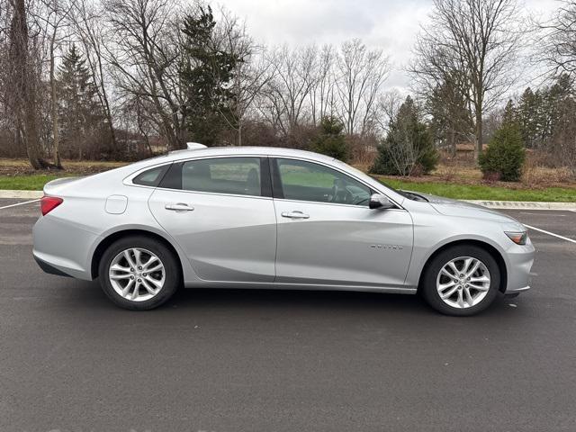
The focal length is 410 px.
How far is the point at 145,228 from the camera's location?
3.85m

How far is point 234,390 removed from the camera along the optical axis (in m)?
2.75

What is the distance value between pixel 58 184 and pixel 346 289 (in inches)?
126

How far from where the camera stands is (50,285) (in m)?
4.70

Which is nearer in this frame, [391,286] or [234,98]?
[391,286]

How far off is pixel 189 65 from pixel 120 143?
15.3 metres

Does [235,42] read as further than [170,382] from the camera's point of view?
Yes

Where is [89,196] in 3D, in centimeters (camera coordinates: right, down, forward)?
(-192, -19, 396)

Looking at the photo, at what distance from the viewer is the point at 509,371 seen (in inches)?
120

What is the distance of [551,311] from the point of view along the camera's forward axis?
4207mm

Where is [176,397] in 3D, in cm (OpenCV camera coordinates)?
(-72, 117, 265)

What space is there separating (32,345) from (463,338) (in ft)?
11.8

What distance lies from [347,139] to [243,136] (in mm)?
9118

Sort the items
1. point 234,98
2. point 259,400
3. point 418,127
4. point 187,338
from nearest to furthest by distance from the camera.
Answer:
point 259,400, point 187,338, point 418,127, point 234,98

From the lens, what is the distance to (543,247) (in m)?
7.10

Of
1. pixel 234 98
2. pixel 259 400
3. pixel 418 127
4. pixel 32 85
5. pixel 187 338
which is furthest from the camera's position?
pixel 234 98

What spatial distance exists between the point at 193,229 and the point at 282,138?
104 ft

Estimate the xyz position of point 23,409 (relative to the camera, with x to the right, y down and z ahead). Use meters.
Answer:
(-1.60, 1.17, 2.49)

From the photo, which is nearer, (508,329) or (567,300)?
(508,329)

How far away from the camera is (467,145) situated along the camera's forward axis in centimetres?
6166

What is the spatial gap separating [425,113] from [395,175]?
1767 centimetres

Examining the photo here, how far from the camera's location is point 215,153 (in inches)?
164

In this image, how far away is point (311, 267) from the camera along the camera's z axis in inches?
153
